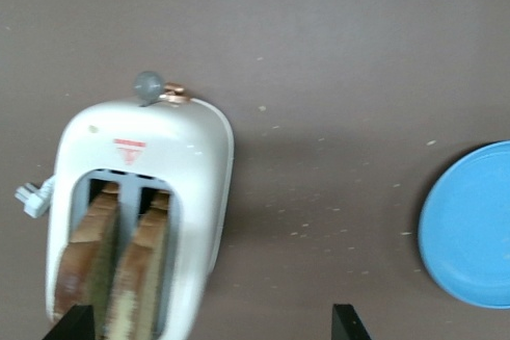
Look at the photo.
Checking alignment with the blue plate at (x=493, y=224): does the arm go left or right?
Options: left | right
right

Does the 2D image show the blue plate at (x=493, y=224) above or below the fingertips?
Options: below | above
above

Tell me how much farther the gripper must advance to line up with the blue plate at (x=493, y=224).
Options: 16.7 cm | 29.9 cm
29.9 cm

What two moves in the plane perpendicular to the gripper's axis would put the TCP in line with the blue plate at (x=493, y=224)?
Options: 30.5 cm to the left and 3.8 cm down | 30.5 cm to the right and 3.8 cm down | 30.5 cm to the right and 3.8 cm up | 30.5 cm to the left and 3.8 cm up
30.5 cm to the right and 3.8 cm down

